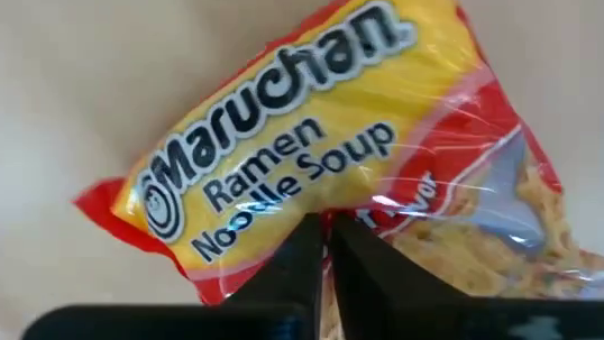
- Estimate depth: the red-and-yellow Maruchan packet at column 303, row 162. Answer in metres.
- 0.097 metres
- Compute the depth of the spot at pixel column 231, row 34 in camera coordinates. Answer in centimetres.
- 11.0 centimetres
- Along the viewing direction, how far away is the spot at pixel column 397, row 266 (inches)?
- 2.8 inches
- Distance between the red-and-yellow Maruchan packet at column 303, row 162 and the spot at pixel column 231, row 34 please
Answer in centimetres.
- 4.6 centimetres
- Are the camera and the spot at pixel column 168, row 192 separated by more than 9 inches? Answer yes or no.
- No
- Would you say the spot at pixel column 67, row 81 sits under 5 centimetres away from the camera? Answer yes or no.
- No
